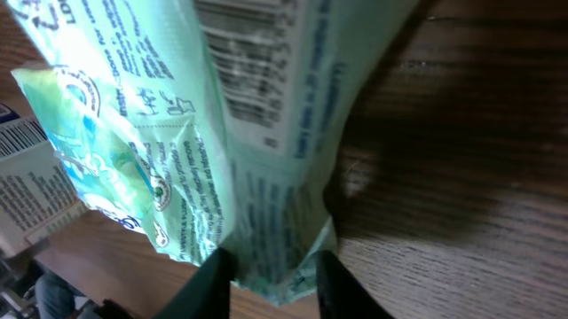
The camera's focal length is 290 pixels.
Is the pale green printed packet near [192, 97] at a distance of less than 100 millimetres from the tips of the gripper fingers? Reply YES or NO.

YES

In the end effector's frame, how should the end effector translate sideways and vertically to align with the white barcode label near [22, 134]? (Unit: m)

0.112 to the left and 0.030 up

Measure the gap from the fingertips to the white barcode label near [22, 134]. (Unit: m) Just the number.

0.123

